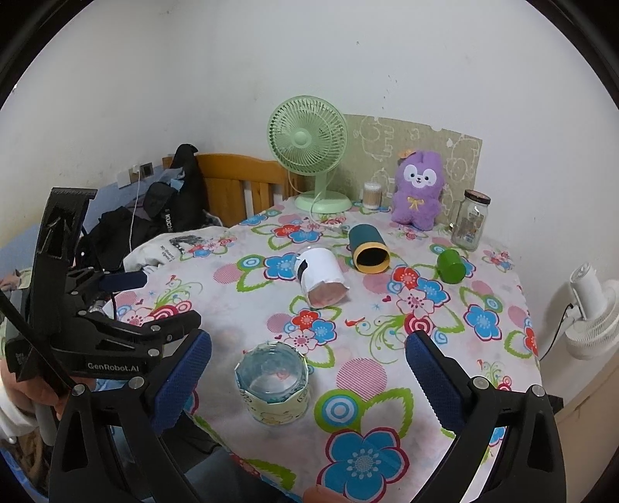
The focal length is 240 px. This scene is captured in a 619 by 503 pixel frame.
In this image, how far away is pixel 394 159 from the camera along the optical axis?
2.077 ft

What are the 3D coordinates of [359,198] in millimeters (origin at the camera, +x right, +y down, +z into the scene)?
(171, -218, 758)

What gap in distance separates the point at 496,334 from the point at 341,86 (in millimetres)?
760

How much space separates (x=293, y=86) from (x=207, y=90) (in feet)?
1.611

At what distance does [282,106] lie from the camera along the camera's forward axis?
0.508 m

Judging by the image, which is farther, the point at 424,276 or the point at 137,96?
the point at 137,96

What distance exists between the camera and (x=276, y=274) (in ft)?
1.372

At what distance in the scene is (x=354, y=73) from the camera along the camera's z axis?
54.5 cm

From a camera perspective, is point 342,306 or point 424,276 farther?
point 424,276

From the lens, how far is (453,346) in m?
0.276

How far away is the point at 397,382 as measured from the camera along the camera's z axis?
240 millimetres

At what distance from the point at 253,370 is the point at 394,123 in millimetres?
702

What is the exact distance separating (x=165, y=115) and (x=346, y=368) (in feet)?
5.168

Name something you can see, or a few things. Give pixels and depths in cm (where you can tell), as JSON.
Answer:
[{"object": "small green cup", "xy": [450, 265], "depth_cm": 37.6}, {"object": "white paper-wrapped cup", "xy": [320, 277], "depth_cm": 31.0}, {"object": "pale yellow cartoon sleeve", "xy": [273, 382]}, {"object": "green fan", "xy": [309, 154], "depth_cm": 54.9}]

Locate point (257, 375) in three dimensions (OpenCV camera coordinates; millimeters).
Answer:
(-44, 95, 185)

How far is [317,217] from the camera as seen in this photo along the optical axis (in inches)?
25.27

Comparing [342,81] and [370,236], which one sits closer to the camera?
[370,236]

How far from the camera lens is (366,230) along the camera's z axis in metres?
0.446
